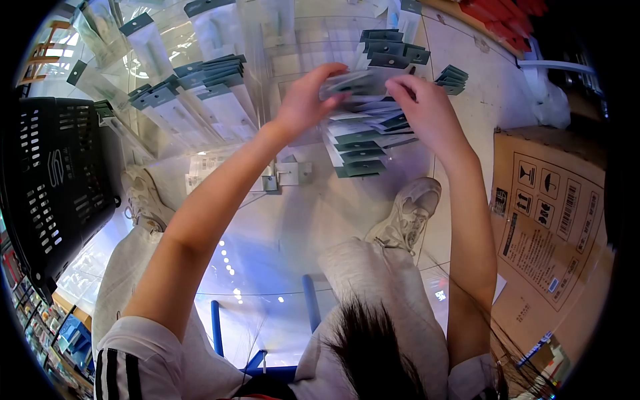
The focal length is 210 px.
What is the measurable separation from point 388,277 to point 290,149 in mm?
311

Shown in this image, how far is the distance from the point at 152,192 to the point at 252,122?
0.317 m

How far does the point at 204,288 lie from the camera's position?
0.538 metres

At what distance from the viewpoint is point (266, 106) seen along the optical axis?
15.11 inches

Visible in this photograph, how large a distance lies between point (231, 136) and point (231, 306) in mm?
502

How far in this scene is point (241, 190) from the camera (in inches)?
10.18

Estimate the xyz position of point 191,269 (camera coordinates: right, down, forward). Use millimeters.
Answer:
(-133, 79, 198)

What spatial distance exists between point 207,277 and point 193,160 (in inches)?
13.61

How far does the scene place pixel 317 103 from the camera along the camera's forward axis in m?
0.259

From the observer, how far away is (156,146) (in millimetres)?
379

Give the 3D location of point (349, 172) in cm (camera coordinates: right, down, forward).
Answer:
(5.4, -3.6, 26.2)

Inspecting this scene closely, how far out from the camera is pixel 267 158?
0.898 ft

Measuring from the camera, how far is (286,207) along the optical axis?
1.540 ft

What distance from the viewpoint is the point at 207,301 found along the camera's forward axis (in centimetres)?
54.5

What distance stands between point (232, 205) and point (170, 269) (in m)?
0.115

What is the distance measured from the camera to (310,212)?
18.77 inches

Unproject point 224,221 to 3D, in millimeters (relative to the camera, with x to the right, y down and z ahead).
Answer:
(-107, 27, 248)
